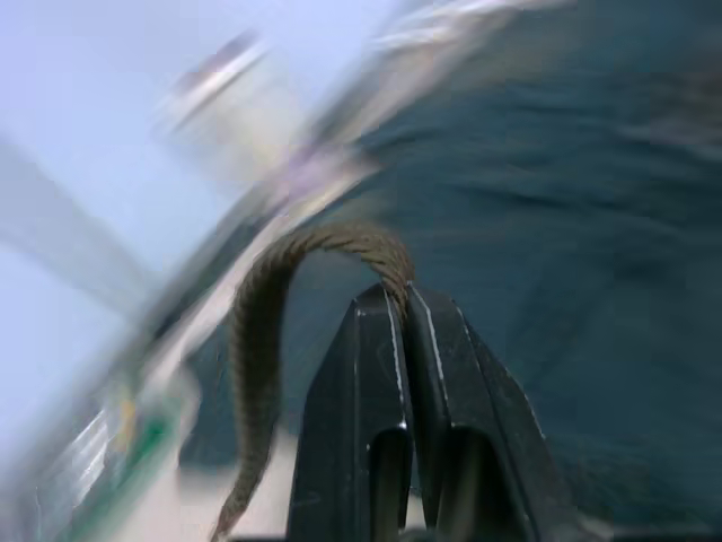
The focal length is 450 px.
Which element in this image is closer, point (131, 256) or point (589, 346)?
point (589, 346)

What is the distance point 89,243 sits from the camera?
1.832 feet

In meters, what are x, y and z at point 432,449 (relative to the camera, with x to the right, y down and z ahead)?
(0.011, 0.026, 0.064)

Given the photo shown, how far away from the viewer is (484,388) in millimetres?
66

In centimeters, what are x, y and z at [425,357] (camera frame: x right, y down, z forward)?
(1.1, 1.4, 7.0)

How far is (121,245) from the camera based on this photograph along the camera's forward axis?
1.893ft

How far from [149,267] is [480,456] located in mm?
609

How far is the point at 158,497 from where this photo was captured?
0.31 metres

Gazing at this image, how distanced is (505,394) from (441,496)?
18 millimetres

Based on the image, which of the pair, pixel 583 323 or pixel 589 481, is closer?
pixel 589 481

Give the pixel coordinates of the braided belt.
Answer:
[264, 338]

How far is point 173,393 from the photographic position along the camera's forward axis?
1.354ft

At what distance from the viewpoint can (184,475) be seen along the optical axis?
306mm

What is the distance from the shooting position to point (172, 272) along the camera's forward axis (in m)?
0.61

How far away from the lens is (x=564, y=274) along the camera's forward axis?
18.8 centimetres

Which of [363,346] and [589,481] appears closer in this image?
[363,346]

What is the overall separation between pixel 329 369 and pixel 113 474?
365 millimetres
